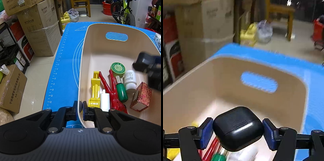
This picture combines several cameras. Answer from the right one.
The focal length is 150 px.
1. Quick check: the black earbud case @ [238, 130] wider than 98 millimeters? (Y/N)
N
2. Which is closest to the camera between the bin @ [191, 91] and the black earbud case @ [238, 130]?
the black earbud case
